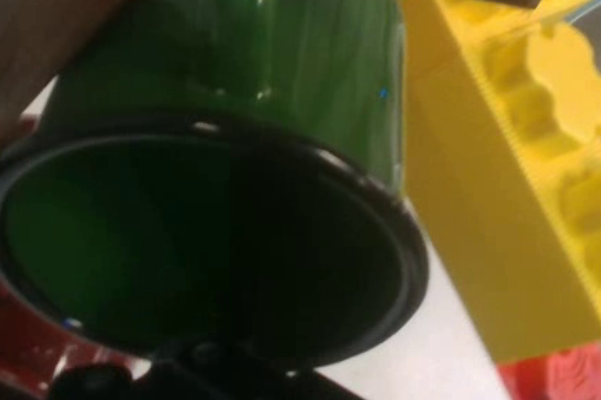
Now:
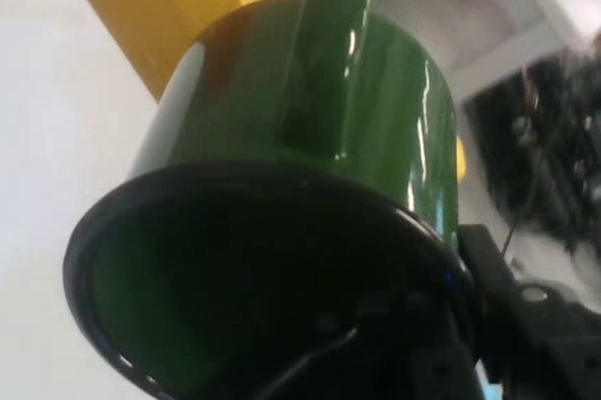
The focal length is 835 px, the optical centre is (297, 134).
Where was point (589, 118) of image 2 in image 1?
out of view
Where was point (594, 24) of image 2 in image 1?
out of view
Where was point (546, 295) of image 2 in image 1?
on the gripper
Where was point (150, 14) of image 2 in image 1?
hidden
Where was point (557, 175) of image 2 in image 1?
out of view
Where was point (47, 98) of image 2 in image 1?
hidden
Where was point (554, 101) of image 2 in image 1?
out of view
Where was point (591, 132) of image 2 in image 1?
out of view
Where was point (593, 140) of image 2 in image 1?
out of view
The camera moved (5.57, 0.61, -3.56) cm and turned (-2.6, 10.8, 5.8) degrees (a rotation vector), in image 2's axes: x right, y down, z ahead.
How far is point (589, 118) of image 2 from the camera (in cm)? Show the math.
Match in image 1: out of view, so can't triangulate
Depth ≈ 218.5 cm
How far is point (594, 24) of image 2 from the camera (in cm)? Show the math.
Match in image 1: out of view, so can't triangulate
Depth ≈ 138.2 cm
